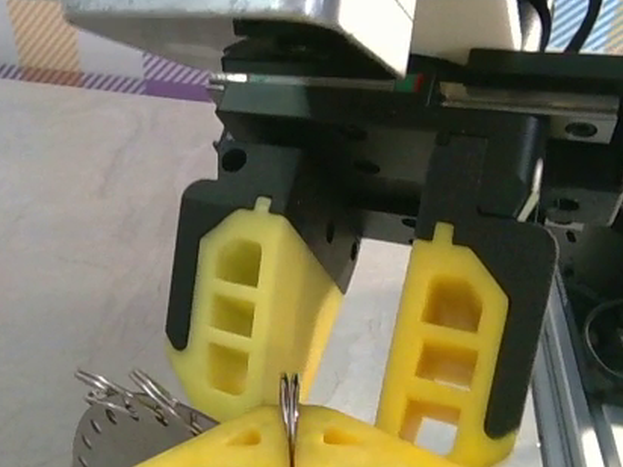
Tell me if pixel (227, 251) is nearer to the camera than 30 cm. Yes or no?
Yes
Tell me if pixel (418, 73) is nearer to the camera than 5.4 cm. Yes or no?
No
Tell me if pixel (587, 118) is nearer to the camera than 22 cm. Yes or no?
Yes
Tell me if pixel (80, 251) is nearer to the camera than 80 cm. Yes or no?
Yes
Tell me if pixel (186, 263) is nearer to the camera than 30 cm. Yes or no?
Yes
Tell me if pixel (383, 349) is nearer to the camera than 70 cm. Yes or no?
Yes
